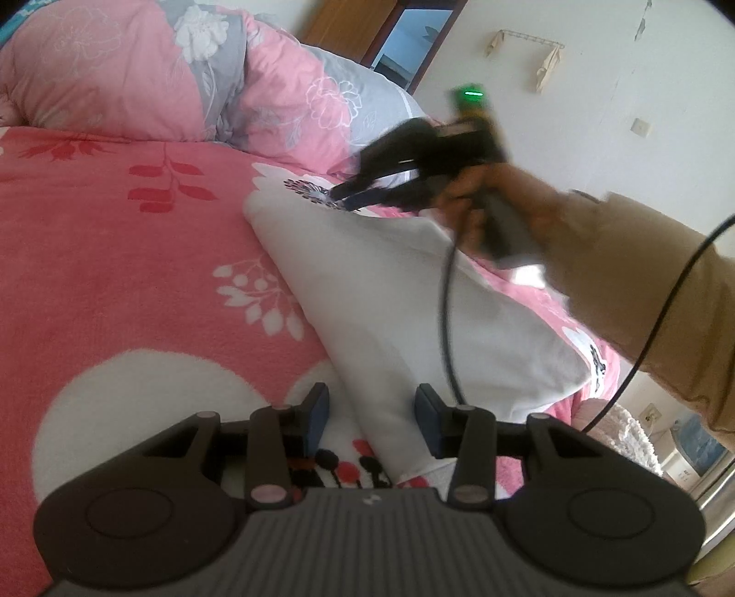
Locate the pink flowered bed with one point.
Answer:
(115, 257)

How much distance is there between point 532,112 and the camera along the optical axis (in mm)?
1400

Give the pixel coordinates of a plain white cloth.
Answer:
(391, 294)

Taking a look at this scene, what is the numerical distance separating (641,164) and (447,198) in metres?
1.544

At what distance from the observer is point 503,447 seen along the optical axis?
0.093 m

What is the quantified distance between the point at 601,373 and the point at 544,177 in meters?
1.243

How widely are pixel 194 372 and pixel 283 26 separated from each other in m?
2.644

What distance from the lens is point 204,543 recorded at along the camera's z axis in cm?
4.3

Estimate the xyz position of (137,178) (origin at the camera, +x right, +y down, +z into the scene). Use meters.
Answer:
(-0.244, -0.141, 0.278)

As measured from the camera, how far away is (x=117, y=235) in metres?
0.181

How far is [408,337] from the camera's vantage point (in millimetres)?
184

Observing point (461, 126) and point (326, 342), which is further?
point (461, 126)

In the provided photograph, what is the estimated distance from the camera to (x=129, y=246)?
0.587ft

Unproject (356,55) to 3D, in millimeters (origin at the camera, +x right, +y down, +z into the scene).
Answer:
(-105, -1957, 2054)

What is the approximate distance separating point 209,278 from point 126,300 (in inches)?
2.39

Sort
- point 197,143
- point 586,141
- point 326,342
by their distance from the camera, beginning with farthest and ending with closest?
point 586,141 → point 197,143 → point 326,342

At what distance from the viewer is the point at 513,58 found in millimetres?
1404

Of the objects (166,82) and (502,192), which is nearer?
(502,192)

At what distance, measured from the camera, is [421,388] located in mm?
139
